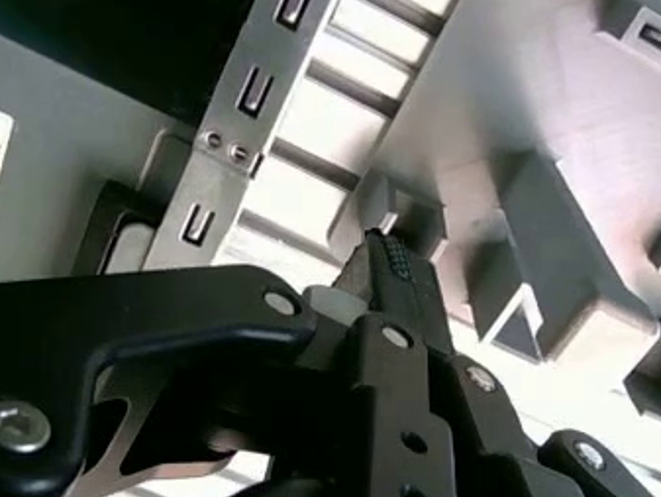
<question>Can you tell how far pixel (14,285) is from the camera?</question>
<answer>The range from the camera to pixel (14,285) is 9.5 centimetres.</answer>
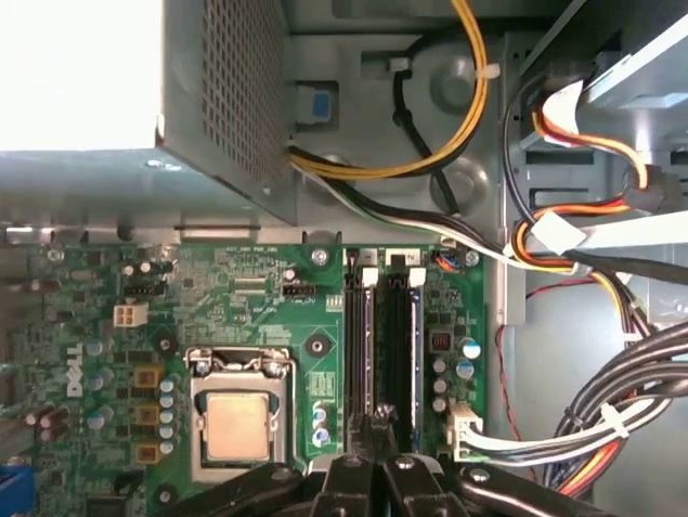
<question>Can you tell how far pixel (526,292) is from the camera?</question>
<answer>The range from the camera to pixel (526,292) is 21.0 centimetres.</answer>
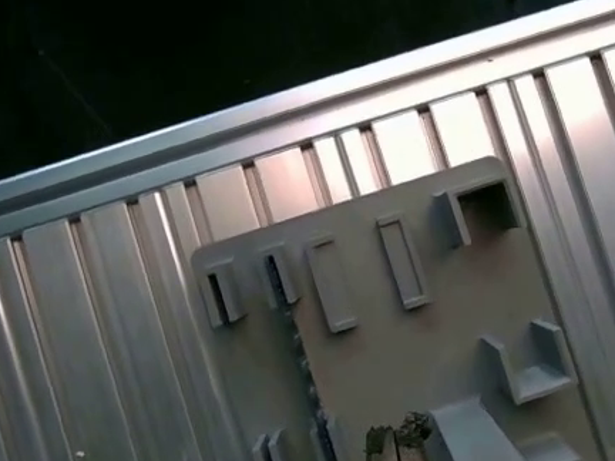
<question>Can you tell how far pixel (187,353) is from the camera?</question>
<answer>The range from the camera to pixel (187,353) is 37.1 centimetres.</answer>
